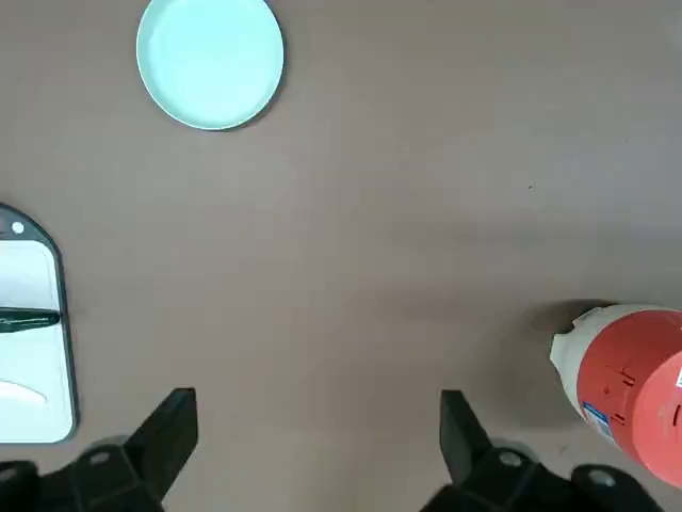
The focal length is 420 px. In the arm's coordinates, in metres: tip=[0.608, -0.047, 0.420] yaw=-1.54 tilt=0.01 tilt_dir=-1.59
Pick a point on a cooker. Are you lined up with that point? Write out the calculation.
Cooker: pixel (630, 379)
Going straight down, the gripper lands at: (337, 259)
Error right in the image ≈ 0.309 m
Error up in the image ≈ -0.108 m
Image right, in the arm's axes = (cos(yaw), sin(yaw)) = (cos(-1.54), sin(-1.54)) = (0.031, -1.000)
Image up, in the arm's axes = (-sin(yaw), cos(yaw)) = (1.000, 0.031)
Move = error right * image right + error up * image up = 0.309 * (0.031, -1.000) + (-0.108) * (1.000, 0.031) = (-0.098, -0.312) m
New position = tip + move = (0.608, -0.047) + (-0.098, -0.312) = (0.510, -0.359) m
Distance to move = sqrt((-0.098)^2 + (-0.312)^2) = 0.327 m
Lined up (within 0.02 m)? 0.327 >= 0.02, so no
